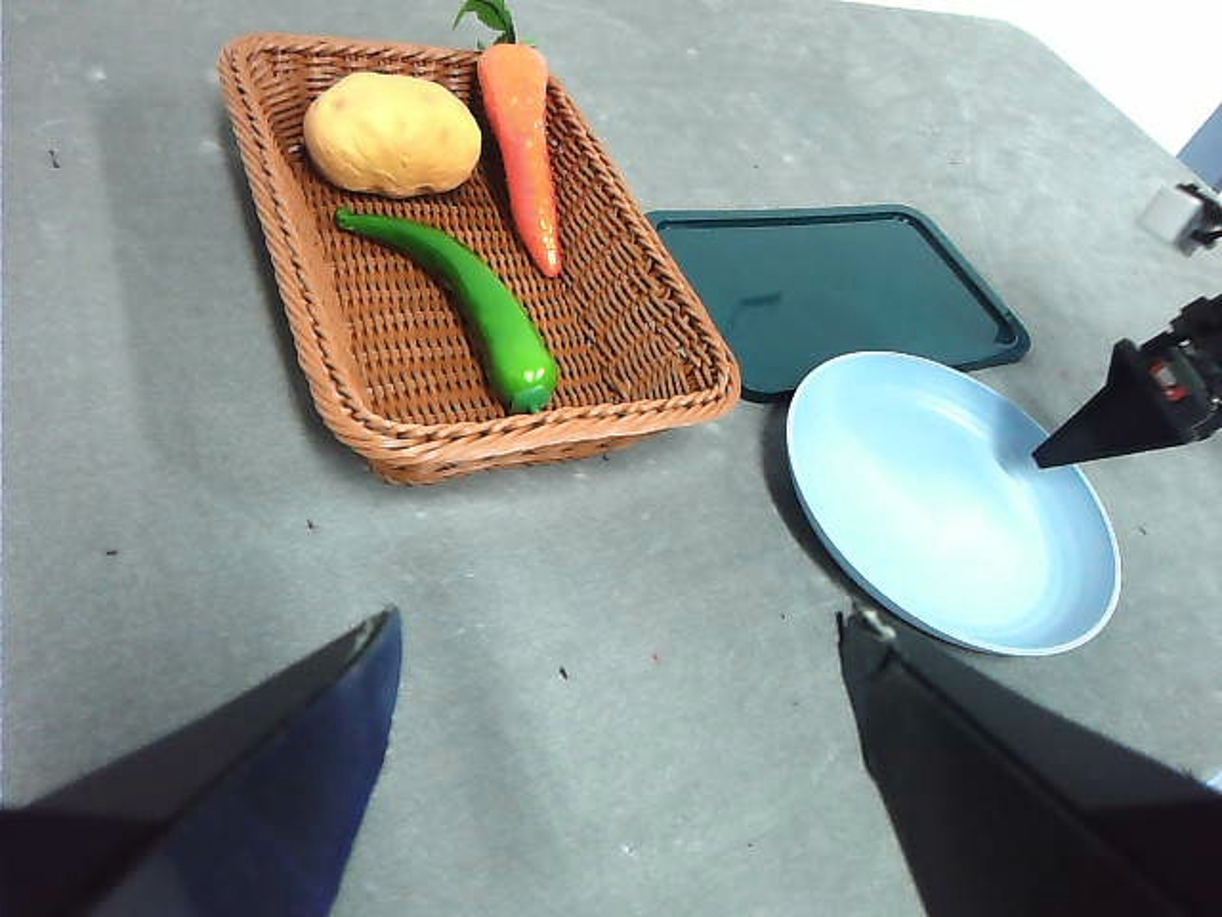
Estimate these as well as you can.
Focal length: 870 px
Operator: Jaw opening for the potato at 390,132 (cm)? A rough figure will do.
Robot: 6
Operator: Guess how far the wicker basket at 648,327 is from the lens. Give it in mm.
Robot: 448
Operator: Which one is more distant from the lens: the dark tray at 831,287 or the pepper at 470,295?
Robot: dark tray
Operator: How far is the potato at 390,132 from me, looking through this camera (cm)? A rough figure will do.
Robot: 45
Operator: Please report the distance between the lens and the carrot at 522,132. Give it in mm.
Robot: 489
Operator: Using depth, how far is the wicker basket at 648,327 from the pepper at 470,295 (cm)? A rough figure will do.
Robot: 9
